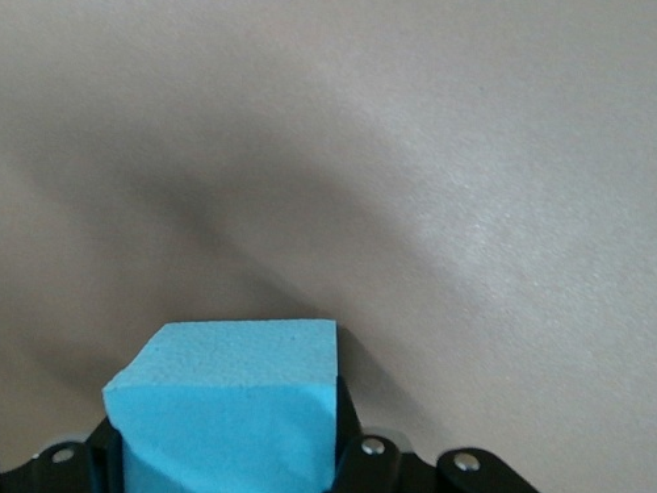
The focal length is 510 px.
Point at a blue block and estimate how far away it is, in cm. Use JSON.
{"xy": [224, 406], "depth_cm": 11.3}
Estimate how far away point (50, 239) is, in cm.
18.6
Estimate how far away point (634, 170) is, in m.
0.155
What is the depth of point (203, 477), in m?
0.114
